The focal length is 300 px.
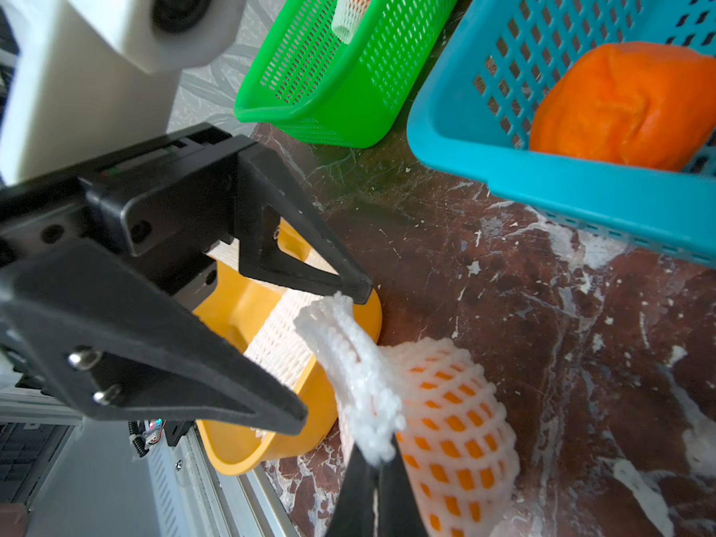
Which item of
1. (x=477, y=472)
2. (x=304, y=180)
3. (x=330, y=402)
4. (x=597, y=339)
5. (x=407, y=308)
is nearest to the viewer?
(x=477, y=472)

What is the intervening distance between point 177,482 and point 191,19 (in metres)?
0.400

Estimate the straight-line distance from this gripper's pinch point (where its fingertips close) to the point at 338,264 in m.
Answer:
0.071

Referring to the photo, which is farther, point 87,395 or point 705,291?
point 705,291

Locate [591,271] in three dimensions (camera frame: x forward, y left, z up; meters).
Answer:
(0.164, -0.132, -0.002)

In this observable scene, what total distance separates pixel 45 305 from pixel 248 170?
3.24 inches

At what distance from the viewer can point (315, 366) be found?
7.20 inches

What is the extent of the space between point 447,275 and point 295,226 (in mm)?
127

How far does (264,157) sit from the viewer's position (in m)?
0.140

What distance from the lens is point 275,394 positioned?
0.091 meters

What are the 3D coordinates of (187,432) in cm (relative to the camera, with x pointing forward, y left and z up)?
(36.1, 19.8, -17.8)

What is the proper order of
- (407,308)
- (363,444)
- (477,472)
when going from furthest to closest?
(407,308), (477,472), (363,444)

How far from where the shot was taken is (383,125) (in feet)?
1.054

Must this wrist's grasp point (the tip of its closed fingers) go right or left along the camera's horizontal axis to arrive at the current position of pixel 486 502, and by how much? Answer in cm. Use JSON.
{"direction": "right", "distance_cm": 3.7}

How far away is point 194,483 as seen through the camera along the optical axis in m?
0.314

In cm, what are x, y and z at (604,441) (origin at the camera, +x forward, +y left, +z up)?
(13.5, -11.6, -7.5)

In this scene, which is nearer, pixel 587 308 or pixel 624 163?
pixel 624 163

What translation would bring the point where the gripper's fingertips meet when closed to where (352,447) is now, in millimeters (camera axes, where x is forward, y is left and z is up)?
(-7, 7, 3)

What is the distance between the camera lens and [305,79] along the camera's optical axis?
46.0 centimetres

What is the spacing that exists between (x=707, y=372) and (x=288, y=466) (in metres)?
0.266

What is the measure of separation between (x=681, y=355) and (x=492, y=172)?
12.2 cm

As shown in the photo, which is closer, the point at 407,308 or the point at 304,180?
the point at 407,308

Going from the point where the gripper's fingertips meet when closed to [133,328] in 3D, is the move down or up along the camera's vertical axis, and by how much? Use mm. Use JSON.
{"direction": "up", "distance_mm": 37}

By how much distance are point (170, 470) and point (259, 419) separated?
1.153 feet

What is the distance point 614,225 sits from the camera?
7.7 centimetres

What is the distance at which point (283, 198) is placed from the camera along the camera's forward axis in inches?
5.34

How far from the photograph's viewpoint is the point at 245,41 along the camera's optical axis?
2.144ft
